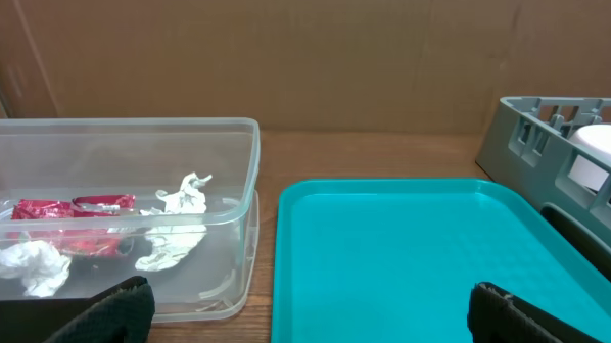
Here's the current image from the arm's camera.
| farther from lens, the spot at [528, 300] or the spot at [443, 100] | The spot at [443, 100] |
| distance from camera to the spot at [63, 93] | 608 mm |
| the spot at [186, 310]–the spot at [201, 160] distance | 175 mm |
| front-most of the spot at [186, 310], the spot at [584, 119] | The spot at [186, 310] |
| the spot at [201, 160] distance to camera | 391 mm |
